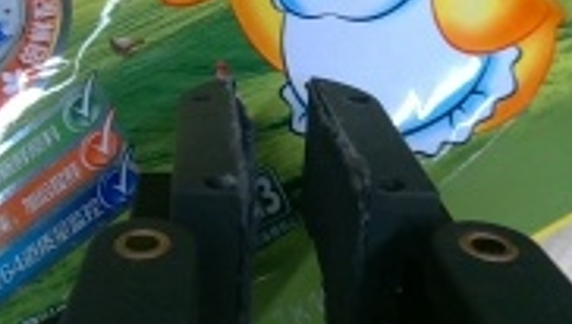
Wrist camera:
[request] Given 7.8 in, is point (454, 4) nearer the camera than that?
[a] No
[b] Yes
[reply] [b]
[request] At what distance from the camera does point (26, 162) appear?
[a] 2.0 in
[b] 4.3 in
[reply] [b]
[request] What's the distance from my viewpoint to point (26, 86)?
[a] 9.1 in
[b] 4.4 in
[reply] [b]
